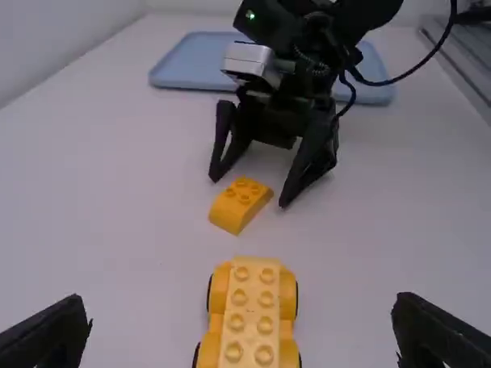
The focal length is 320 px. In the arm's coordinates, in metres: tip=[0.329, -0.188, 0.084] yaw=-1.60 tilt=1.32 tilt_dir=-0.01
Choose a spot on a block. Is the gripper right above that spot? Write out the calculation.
Block: at (244, 199)
Where the gripper would land: below the image
Error right in the image ≈ -0.002 m
Error up in the image ≈ 0.158 m
Image right, in the arm's axes = (cos(yaw), sin(yaw)) = (cos(-1.60), sin(-1.60)) = (-0.029, -1.000)
Image up, in the arm's axes = (-sin(yaw), cos(yaw)) = (1.000, -0.029)
Move = error right × image right + error up × image up = -0.002 × (-0.029, -1.000) + 0.158 × (1.000, -0.029) = (0.158, -0.003) m
Goal = tip + move = (0.329, -0.188) + (0.158, -0.003) = (0.487, -0.191) m
Length of the move = √(0.158² + (-0.003)²) = 0.158 m
Lined up (within 0.02 m)? 0.158 ≥ 0.02, so no
